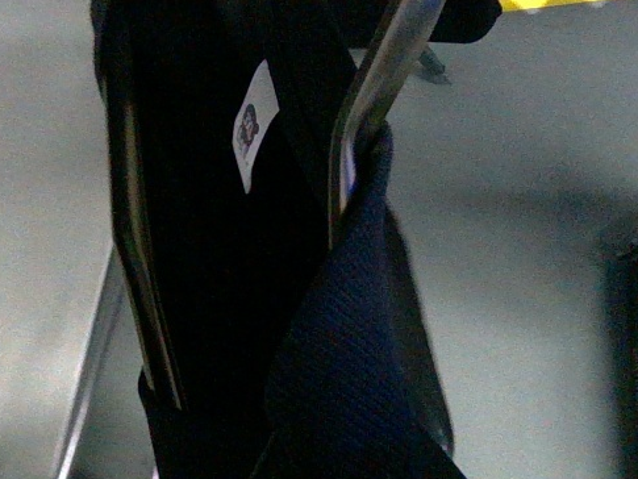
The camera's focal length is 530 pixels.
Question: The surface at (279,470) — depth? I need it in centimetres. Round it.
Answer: Around 6 centimeters.

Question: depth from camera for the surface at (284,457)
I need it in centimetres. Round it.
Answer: Around 6 centimeters.

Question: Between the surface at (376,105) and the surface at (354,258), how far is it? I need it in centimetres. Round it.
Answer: Around 2 centimeters.

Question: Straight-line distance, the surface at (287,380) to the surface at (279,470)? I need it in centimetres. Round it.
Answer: Around 1 centimeter.

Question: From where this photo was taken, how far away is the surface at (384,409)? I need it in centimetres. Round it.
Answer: Around 6 centimeters.

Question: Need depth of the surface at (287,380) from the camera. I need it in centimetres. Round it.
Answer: Around 6 centimeters.

